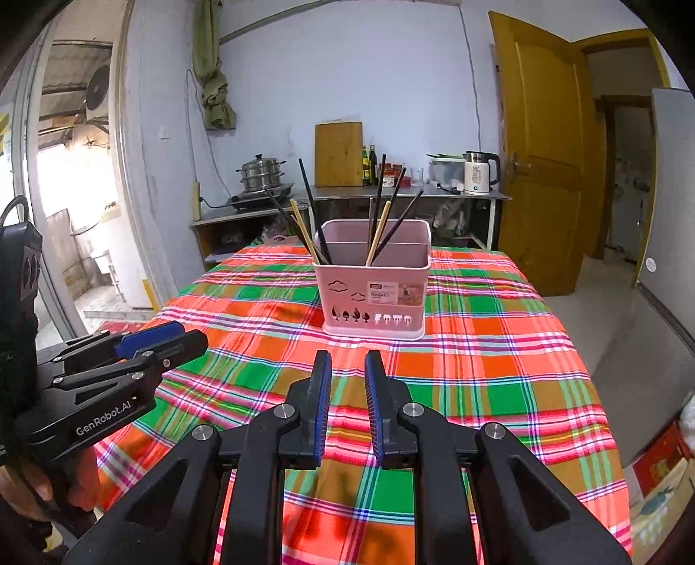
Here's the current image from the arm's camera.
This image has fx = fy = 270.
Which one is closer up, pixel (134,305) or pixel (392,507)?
pixel (392,507)
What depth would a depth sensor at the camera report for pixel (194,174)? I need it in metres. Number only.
1.34
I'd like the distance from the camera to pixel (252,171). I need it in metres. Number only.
1.39
